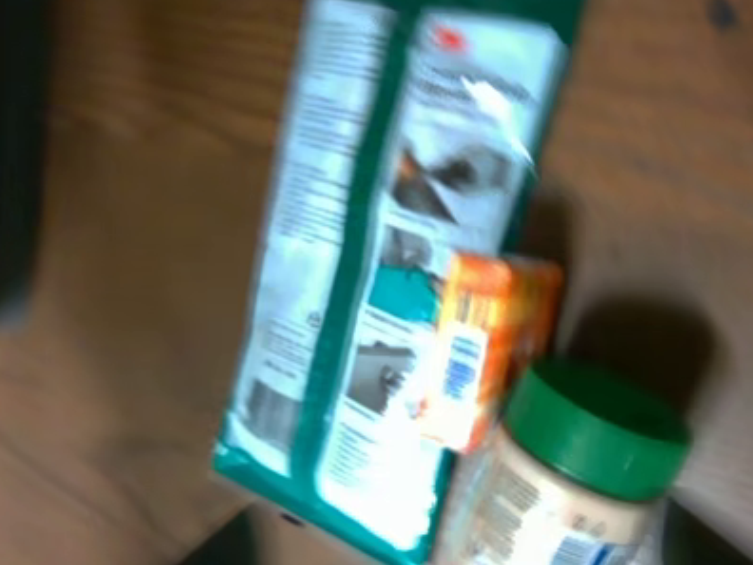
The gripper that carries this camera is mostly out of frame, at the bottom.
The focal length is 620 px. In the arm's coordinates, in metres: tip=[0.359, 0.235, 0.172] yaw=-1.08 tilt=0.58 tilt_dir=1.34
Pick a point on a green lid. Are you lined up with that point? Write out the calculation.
Green lid: pixel (592, 427)
Spot straight below the gripper: (612, 405)
Error right in the picture: about -0.004 m
Error up in the picture: about -0.006 m
Picture right, in the arm's axes = (cos(yaw), sin(yaw)) = (cos(-1.08), sin(-1.08)) = (0.471, -0.882)
Picture up, in the arm's axes = (-sin(yaw), cos(yaw)) = (0.882, 0.471)
Move = error right * picture right + error up * picture up = -0.004 * (0.471, -0.882) + (-0.006) * (0.882, 0.471) = (-0.007, 0.001) m
Goal = tip + move = (0.359, 0.235) + (-0.007, 0.001) = (0.352, 0.236) m
Length of the move = sqrt((-0.007)^2 + 0.001^2) = 0.007 m
Lined up (within 0.02 m)? 0.007 < 0.02, so yes
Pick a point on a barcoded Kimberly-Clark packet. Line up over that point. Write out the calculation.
Barcoded Kimberly-Clark packet: pixel (432, 59)
Spot straight below the gripper: (612, 405)
Error right in the picture: about -0.086 m
Error up in the picture: about 0.138 m
Picture right, in the arm's axes = (cos(yaw), sin(yaw)) = (cos(-1.08), sin(-1.08)) = (0.471, -0.882)
Picture up, in the arm's axes = (-sin(yaw), cos(yaw)) = (0.882, 0.471)
Move = error right * picture right + error up * picture up = -0.086 * (0.471, -0.882) + 0.138 * (0.882, 0.471) = (0.081, 0.141) m
Goal = tip + move = (0.359, 0.235) + (0.081, 0.141) = (0.440, 0.376) m
Length of the move = sqrt(0.081^2 + 0.141^2) = 0.163 m
Lined up before moving (within 0.02 m)? 0.163 >= 0.02, so no
